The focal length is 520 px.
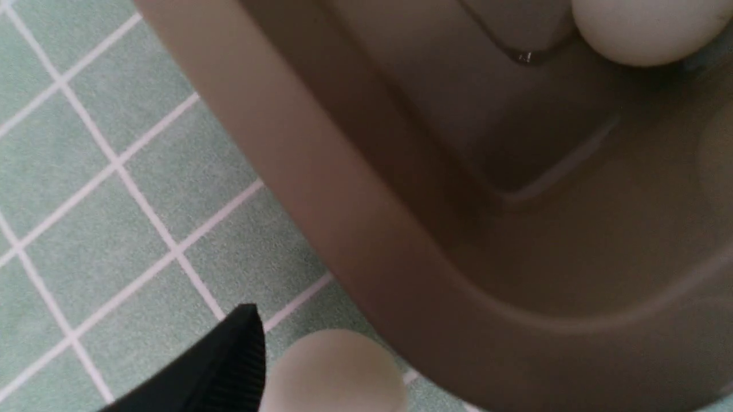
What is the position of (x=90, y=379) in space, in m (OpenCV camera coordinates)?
(-0.096, 0.058, 0.179)

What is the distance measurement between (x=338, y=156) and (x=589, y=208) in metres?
0.072

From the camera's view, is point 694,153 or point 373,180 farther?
point 694,153

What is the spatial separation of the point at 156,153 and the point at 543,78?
0.438ft

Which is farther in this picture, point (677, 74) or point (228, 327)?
point (677, 74)

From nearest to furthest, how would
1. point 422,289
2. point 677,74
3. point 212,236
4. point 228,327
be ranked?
point 422,289
point 228,327
point 677,74
point 212,236

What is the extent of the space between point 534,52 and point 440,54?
29 mm

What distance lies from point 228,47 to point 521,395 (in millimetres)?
68

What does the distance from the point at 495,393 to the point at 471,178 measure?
9.7 centimetres

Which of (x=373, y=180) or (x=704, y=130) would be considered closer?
(x=373, y=180)

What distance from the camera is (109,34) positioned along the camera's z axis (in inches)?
7.65

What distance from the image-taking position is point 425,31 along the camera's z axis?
169 mm

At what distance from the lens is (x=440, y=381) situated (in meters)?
0.072

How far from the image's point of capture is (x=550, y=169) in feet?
0.512

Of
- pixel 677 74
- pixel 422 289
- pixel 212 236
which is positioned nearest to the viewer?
pixel 422 289

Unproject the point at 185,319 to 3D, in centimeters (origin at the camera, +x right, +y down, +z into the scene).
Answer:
(-6.2, 3.6, 17.5)

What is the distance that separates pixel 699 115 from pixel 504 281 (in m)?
0.082

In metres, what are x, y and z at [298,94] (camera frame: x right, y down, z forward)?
(-0.011, -0.018, 0.080)

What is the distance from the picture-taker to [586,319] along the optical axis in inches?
2.79

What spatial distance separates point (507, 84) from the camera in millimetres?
162

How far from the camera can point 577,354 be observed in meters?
0.069

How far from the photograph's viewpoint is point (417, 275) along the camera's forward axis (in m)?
0.074

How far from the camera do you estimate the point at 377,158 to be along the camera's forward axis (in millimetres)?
87
